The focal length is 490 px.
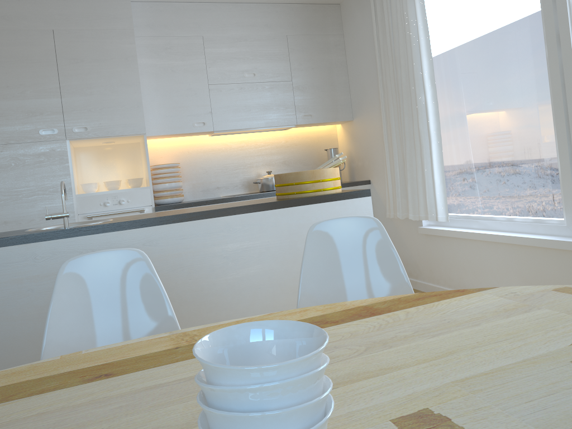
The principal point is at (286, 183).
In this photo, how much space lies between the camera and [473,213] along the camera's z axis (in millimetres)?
3554

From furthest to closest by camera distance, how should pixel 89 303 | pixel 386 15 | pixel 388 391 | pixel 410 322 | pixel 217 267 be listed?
pixel 386 15 > pixel 217 267 > pixel 89 303 > pixel 410 322 > pixel 388 391

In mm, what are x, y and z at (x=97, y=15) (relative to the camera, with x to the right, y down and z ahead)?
(-1493, -1330, 3914)

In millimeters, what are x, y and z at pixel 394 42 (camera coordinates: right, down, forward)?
(858, -1121, 3926)

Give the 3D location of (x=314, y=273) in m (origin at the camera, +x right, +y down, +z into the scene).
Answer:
(0.10, 0.31, 1.70)

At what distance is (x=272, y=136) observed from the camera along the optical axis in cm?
501

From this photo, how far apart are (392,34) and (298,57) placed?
1040 mm

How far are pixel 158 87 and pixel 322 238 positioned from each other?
9.76 feet

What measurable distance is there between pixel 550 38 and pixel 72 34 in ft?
11.0

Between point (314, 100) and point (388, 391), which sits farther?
point (314, 100)

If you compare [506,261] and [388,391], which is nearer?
[388,391]

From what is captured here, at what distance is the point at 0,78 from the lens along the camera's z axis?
12.0ft

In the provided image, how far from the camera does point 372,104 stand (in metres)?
4.52

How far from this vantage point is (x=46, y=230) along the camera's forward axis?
2187 mm

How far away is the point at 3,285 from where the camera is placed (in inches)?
81.1

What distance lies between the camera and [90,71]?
12.7ft

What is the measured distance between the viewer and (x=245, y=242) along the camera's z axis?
2.42 meters

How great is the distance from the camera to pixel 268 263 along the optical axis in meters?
2.45

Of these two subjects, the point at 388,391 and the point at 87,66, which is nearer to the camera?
the point at 388,391

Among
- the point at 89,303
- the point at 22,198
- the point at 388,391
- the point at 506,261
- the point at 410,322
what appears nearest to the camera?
the point at 388,391

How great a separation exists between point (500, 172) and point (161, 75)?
9.26ft

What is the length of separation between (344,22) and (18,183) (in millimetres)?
3218

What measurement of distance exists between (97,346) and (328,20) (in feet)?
13.3
